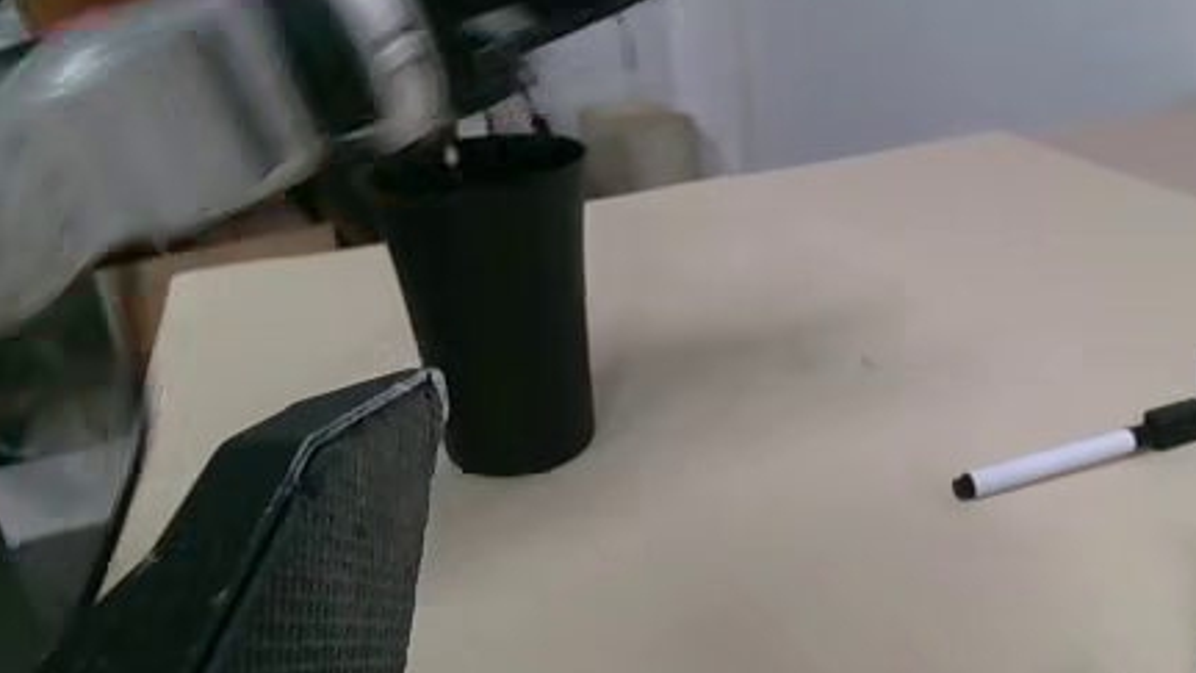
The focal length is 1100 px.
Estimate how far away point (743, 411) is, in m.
0.44
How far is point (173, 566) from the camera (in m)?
0.06
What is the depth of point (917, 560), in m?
0.34
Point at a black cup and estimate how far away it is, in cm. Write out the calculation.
Pixel: (516, 186)
Opposite edges: (409, 308), (586, 302)
Size in pixels = √((586 − 409)² + (308 − 302)²) = 177 px
True size ≈ 6.0 cm
Depth = focal length × true size / size in pixels = 1100 × 6.0 / 177 = 37.3 cm
